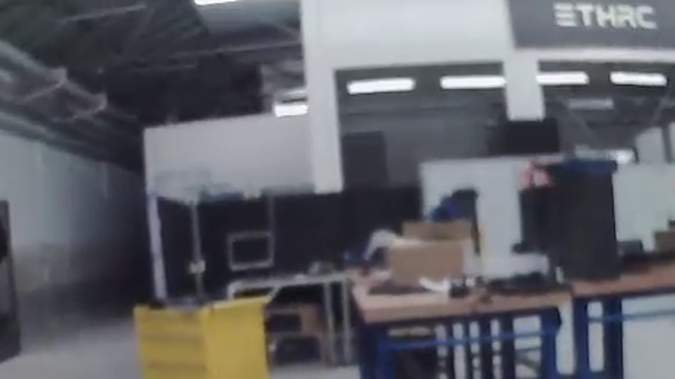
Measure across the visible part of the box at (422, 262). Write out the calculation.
Real span: about 38.0 cm
Edge pixels: (388, 266), (463, 258)
Span in the image = sqrt((463 - 388)^2 + (266 - 258)^2) = 75 px
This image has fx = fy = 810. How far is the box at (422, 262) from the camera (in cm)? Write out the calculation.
Depth = focal length * real span / span in the image = 810 * 38.0 / 75 = 410.4 cm
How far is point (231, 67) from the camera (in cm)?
941.6
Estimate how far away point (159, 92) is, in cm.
953.4
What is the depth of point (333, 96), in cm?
610.0
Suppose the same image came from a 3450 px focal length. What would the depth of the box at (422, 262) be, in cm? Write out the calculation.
Depth = focal length * real span / span in the image = 3450 * 38.0 / 75 = 1748.0 cm
